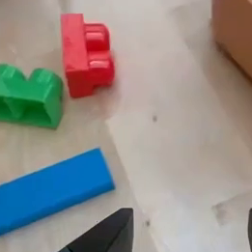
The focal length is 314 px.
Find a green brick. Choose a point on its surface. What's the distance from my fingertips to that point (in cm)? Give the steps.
Where the fingertips would meet: at (192, 218), depth: about 10.9 cm
Green brick: at (16, 94), depth: about 22.4 cm
Ahead = object depth - fingertip depth = 22.4 - 10.9 = 11.5 cm
Right of the fingertips: about -11.5 cm
Down from the fingertips: about -6.9 cm
Total distance = sqrt(ahead^2 + right^2 + down^2) = sqrt(11.5^2 + (-11.5)^2 + (-6.9)^2) = 17.7 cm
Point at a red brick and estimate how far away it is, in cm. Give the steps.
Position in the image: (85, 53)
Edges: (81, 13), (93, 92)
Apparent size = sqrt((93 - 81)^2 + (92 - 13)^2) = 80 px
Actual size: about 6.7 cm
Distance from the camera = focal length * actual size / apparent size = 314 * 6.7 / 80 = 26.3 cm
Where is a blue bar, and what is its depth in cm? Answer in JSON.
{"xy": [44, 193], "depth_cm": 21.1}
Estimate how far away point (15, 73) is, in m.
0.24
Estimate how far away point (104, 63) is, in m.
0.24
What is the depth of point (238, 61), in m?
0.26
